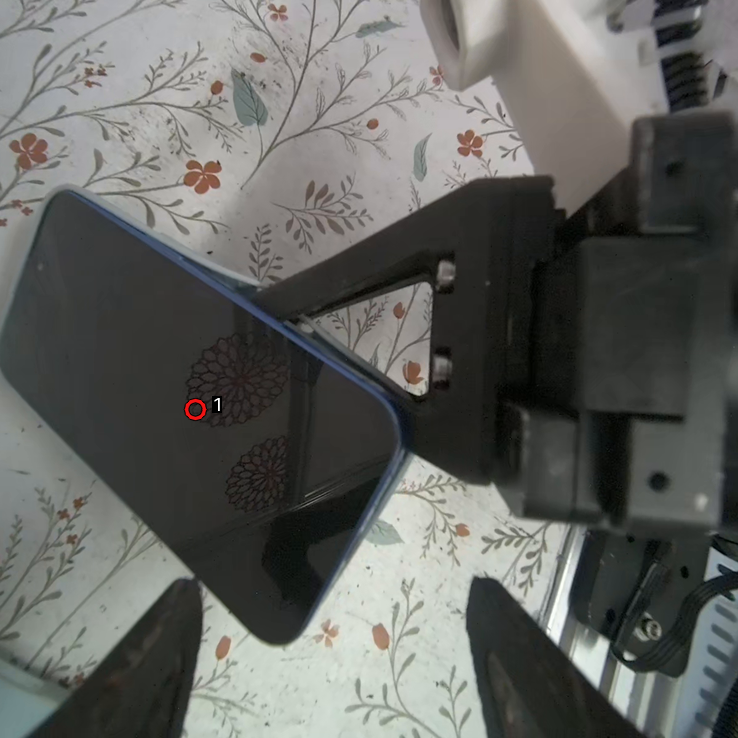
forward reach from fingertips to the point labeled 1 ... 45 millimeters
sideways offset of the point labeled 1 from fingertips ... 40 millimeters left
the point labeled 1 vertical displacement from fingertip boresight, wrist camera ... 21 millimeters up
